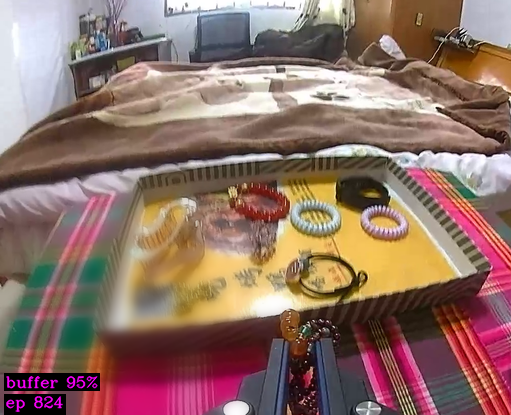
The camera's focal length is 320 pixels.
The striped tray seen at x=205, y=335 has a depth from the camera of 19.6 centimetres.
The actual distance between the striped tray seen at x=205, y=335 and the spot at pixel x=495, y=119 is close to 121.0 centimetres.
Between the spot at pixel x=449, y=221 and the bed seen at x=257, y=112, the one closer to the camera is the spot at pixel x=449, y=221.
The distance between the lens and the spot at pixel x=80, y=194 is 51.6 centimetres.
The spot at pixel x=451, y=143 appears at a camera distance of 72.0 centimetres.
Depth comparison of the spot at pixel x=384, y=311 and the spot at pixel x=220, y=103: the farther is the spot at pixel x=220, y=103.
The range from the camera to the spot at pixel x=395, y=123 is 83.5 centimetres.
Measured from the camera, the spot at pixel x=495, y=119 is 88.4 centimetres away.
